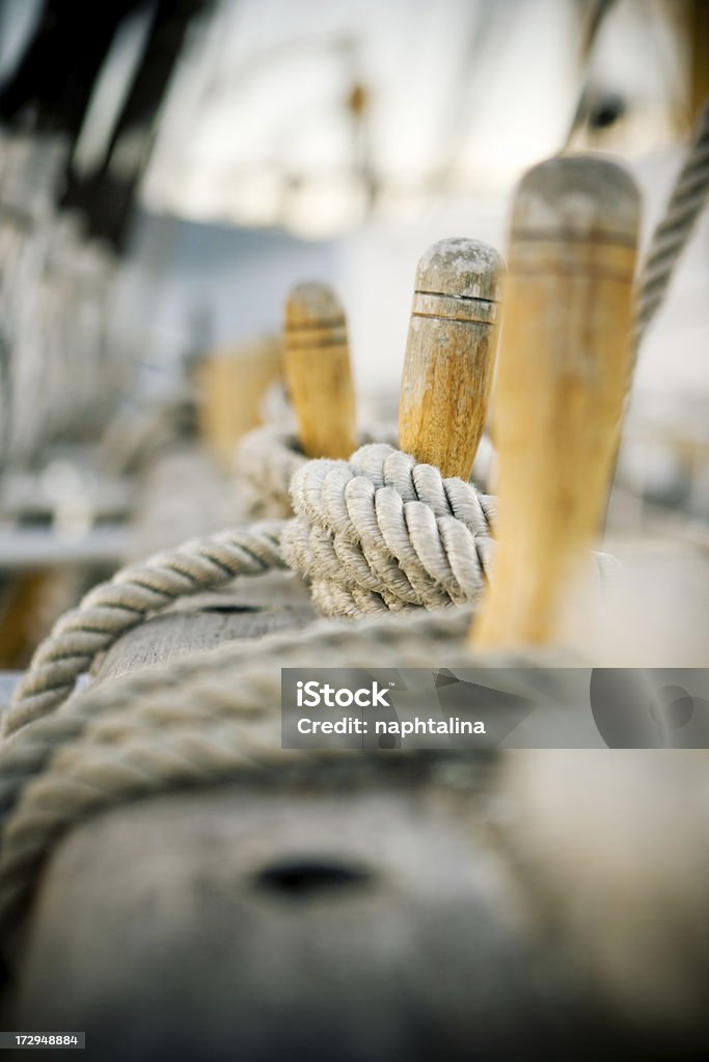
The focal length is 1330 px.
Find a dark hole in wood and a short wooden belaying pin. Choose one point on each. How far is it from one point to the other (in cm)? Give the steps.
Dark hole in wood: pixel (309, 877), depth ≈ 42.8 cm
Short wooden belaying pin: pixel (557, 390), depth ≈ 45.1 cm
Difference in the image plane ≈ 18.0 cm
Depth difference = 45.1 - 42.8 = 2.3 cm
Distance = sqrt(difference in the image plane^2 + depth difference^2) = sqrt(18.0^2 + 2.3^2) = 18.1 cm
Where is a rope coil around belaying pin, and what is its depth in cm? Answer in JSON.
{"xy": [328, 541], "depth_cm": 61.3}
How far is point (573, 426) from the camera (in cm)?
45.3
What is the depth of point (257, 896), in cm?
42.7
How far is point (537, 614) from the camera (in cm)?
45.9
